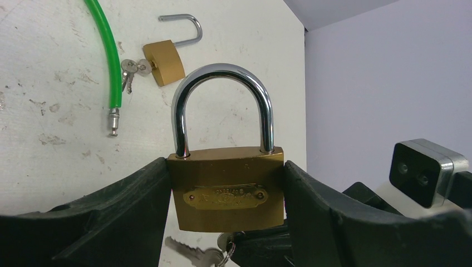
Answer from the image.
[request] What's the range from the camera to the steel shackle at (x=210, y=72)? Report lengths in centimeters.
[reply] Its depth is about 12.3 centimeters.
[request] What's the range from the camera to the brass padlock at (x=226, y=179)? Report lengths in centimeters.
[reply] Its depth is about 13.4 centimeters.
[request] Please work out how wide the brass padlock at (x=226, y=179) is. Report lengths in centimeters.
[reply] Approximately 6.0 centimeters.
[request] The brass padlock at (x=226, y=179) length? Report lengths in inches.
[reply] Probably 3.7 inches.
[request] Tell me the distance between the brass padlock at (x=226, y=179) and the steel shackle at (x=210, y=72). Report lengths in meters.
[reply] Just about 0.058 meters.
